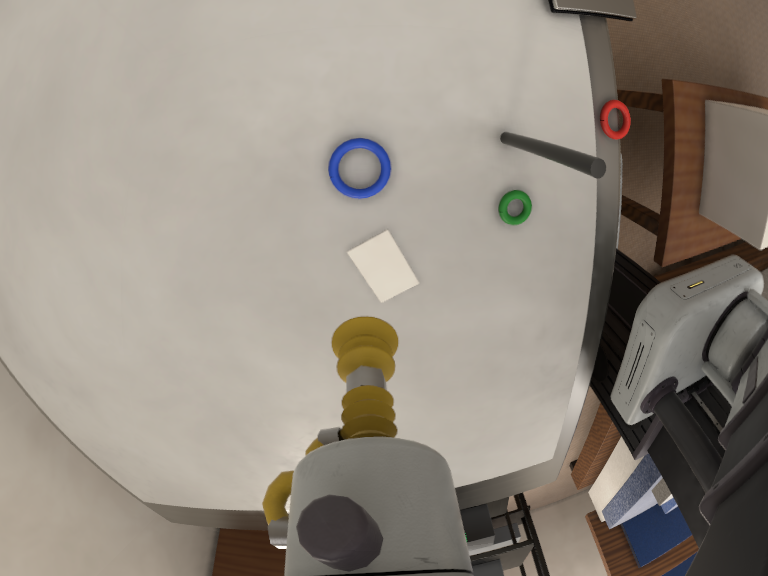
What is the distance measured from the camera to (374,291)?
1.477 ft

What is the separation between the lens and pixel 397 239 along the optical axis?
1.369 feet

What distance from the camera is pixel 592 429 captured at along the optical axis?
6.307ft

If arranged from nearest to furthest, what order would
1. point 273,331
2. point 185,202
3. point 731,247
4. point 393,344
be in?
point 393,344, point 185,202, point 273,331, point 731,247

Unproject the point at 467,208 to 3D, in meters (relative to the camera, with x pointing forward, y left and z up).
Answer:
(0.402, -0.104, 0.099)

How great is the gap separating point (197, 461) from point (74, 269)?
0.546 m

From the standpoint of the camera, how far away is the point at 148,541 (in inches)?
35.63

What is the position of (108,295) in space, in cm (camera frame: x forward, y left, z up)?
(42.2, 45.4, -1.2)

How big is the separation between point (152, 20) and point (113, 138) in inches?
6.34

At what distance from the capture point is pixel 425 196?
391 mm

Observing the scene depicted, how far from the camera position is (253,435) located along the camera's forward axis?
610 millimetres

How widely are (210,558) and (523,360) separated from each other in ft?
6.208

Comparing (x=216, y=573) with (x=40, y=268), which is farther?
(x=216, y=573)

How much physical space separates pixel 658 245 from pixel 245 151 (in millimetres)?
1171

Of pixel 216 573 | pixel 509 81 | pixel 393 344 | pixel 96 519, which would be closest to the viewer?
pixel 393 344

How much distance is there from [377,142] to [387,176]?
0.135 ft

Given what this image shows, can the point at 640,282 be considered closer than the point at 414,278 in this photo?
No

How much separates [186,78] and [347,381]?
1.298 feet

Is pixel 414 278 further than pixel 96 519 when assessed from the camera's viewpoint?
No

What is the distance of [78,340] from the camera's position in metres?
0.464

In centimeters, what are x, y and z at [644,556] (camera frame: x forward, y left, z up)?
(139.9, -199.8, -205.9)

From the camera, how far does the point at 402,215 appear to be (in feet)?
1.317

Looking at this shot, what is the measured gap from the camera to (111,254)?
0.388 m
